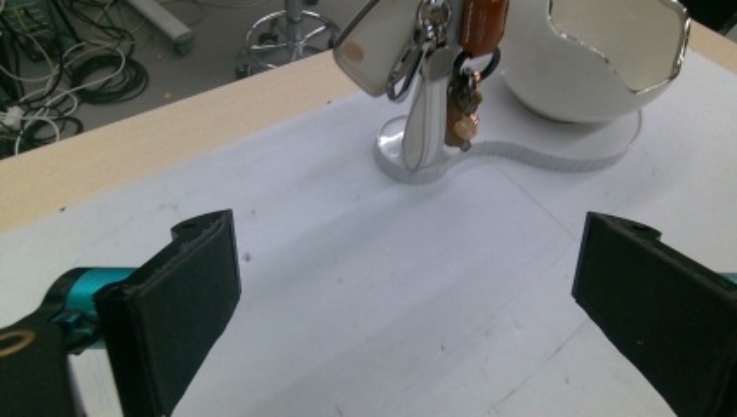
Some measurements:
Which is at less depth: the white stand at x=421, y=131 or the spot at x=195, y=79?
the white stand at x=421, y=131
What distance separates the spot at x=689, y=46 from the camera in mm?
436 mm
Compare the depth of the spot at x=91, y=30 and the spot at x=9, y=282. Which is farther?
the spot at x=91, y=30
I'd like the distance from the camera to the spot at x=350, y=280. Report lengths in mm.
227 mm
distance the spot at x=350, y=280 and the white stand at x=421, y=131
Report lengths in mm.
103 mm
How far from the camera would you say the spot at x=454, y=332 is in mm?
215 mm
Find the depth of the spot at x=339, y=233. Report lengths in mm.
245 mm
